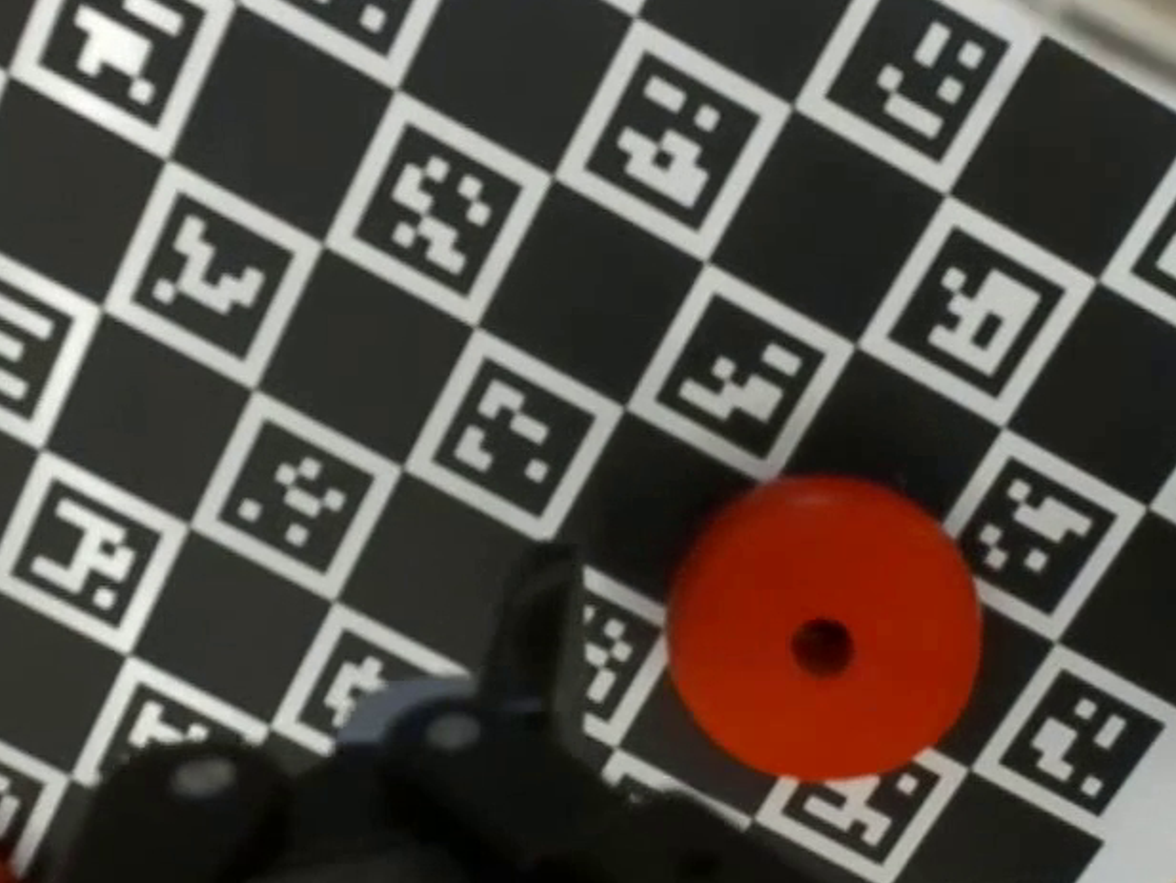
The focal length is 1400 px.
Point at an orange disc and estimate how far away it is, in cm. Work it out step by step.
Pixel: (824, 613)
Opposite edges: (668, 629), (980, 629)
Size in pixels = 980 - 668 = 312 px
Actual size ~ 3.6 cm
Distance from the camera = focal length * actual size / size in pixels = 1400 * 3.6 / 312 = 16.2 cm
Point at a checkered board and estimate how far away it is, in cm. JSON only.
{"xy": [393, 174], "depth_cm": 16.0}
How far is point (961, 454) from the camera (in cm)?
16.5
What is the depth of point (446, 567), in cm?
17.2
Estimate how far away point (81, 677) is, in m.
0.18
